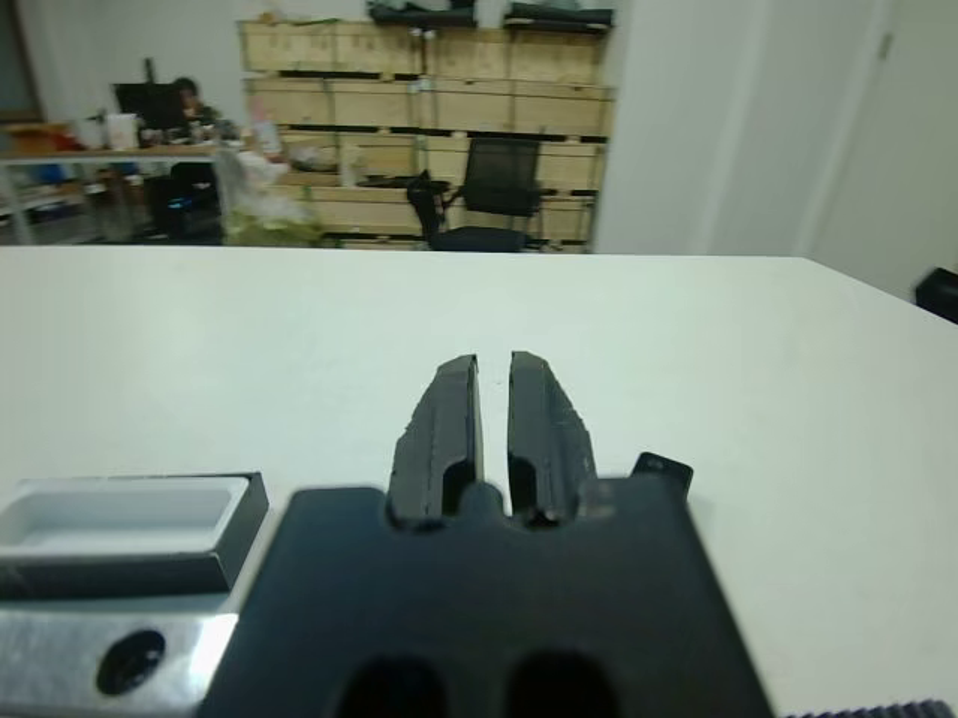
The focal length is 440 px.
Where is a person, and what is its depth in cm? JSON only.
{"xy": [184, 97], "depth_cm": 290.1}
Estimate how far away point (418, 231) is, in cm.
252.4
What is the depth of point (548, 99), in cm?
244.3
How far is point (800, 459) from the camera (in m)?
0.267
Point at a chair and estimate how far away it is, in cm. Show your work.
Position in the image: (497, 186)
Edges: (409, 199), (539, 193)
Span in pixels = √((539 − 409)² + (199 − 193)²) = 130 px
True span ≈ 66.9 cm
Depth = focal length × true span ÷ span in pixels = 440 × 66.9 ÷ 130 = 226.4 cm
